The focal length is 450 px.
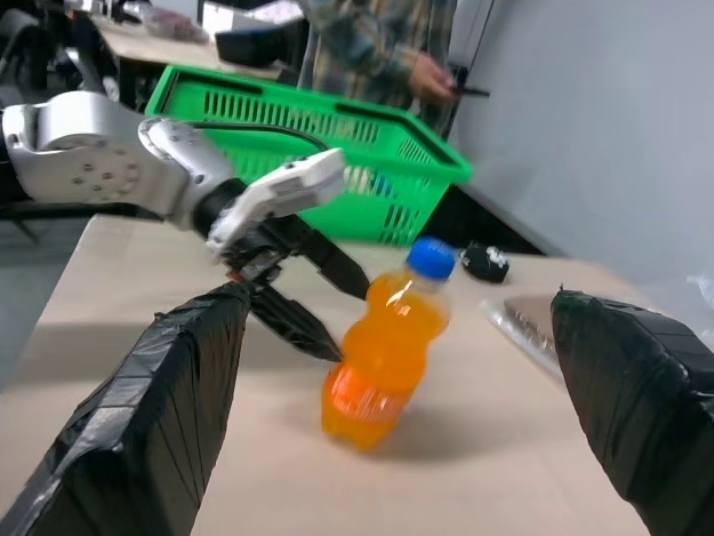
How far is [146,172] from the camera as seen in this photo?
293 mm

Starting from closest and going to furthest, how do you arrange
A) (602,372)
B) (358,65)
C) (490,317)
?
(602,372) < (490,317) < (358,65)

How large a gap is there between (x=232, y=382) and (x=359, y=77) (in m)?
0.881

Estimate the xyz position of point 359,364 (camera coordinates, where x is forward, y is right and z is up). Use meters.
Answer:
(0.277, 0.002, -0.059)

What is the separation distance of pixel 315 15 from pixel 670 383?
0.918m

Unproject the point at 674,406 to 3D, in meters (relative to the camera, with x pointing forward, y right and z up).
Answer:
(0.063, 0.045, -0.019)

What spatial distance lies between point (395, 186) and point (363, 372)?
34.4cm

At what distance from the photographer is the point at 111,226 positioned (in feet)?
1.621

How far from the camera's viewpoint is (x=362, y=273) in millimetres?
353

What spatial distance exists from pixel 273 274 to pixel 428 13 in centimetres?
80.5

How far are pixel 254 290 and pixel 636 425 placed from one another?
252 millimetres

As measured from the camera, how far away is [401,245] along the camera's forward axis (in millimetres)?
613

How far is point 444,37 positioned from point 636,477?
3.270 feet

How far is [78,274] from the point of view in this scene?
16.01 inches

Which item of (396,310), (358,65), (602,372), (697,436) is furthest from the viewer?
(358,65)

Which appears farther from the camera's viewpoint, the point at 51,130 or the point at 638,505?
the point at 51,130

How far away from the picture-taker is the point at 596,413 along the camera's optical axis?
0.084 m

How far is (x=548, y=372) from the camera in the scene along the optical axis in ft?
1.424

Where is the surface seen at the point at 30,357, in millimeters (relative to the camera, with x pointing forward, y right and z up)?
(313, -232, -63)

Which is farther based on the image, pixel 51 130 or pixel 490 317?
pixel 490 317

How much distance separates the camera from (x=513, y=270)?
0.611 metres

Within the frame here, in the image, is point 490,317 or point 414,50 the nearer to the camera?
point 490,317

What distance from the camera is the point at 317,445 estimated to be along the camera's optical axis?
12.20 inches
